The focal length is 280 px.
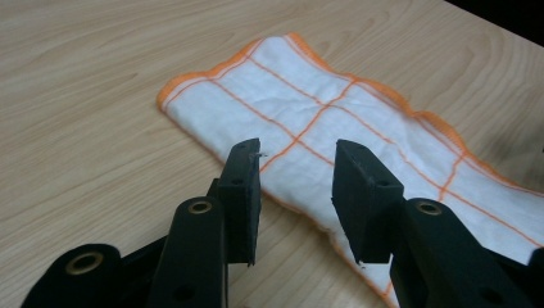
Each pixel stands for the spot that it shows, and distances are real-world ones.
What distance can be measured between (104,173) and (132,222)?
0.037 m

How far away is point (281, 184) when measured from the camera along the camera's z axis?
0.152m

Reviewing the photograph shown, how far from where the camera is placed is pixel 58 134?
0.569ft

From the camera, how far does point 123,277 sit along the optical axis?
0.060 m

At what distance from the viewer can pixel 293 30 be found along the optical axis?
0.917ft

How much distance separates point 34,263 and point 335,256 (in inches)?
5.77

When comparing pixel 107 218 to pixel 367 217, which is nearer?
pixel 367 217

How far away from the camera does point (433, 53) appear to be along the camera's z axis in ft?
0.942

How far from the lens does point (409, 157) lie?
184 mm

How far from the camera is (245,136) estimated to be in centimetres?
17.0

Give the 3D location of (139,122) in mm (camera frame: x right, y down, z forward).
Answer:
(-89, -21, 186)

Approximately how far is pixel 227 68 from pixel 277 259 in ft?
0.484

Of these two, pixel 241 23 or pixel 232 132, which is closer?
pixel 232 132

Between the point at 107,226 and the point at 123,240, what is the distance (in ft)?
0.041

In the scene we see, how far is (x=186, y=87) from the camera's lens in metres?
0.190

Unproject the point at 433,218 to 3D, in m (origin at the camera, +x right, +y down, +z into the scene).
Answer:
(0.039, 0.016, 0.067)

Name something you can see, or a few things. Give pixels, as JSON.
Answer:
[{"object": "cloth", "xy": [334, 135]}]

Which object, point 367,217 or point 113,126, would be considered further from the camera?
point 113,126
